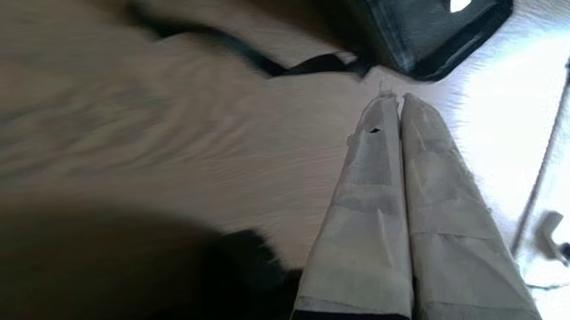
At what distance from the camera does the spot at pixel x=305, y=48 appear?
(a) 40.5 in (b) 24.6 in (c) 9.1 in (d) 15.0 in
(b)
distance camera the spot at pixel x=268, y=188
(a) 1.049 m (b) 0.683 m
(b)
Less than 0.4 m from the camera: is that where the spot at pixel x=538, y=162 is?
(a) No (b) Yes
(a)
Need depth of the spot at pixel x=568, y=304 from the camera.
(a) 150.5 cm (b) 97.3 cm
(a)
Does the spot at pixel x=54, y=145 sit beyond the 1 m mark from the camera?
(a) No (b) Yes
(a)
